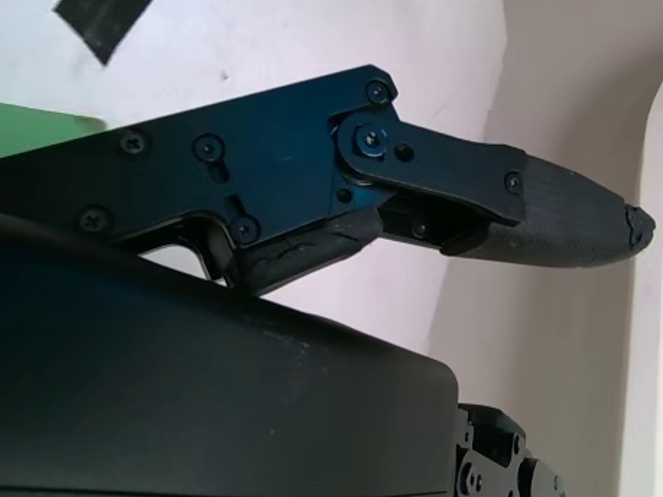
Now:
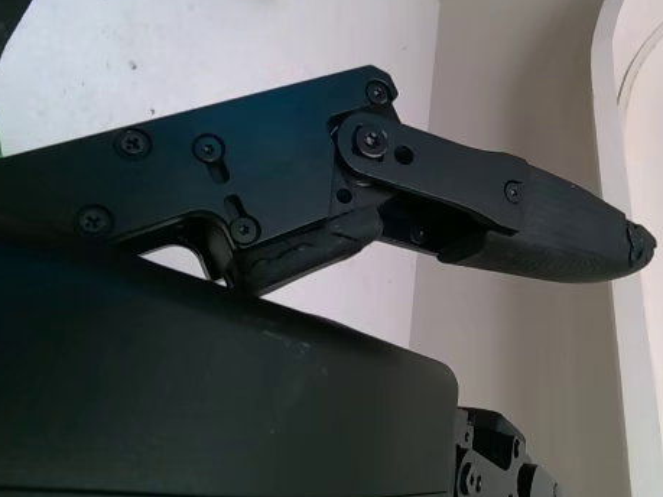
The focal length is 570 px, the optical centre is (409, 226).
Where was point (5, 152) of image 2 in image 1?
hidden
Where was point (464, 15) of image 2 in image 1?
[528, 53]
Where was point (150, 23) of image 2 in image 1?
[247, 36]
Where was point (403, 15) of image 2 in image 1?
[471, 45]
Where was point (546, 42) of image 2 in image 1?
[605, 95]
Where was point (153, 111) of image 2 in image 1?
hidden
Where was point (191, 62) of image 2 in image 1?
[275, 77]
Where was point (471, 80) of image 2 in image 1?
[524, 119]
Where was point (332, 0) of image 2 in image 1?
[411, 26]
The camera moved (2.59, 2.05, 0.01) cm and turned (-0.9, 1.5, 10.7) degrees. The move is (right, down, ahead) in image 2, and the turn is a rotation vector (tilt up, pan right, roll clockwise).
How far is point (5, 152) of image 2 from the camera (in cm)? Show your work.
Same point in image 1: hidden, so can't triangulate
Depth by eye ~ 23.3 cm
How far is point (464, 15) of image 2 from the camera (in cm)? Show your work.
Same point in image 1: (528, 53)
Lens distortion: small
With the camera's turn undone = (528, 53) rotated by (0.9, -1.5, -10.7) degrees = (478, 26)
Parallax in x = 478 - 464 = 14 px
Pixels from centre = 478 - 409 = 69 px
Depth = (focal length * move right - pixels from centre * move ahead) / parallax = (570 * 2.59 - 69 * 0.01) / 14 = (1476.3 - 0.69) / 14 = 1475.61 / 14 = 105.4 cm
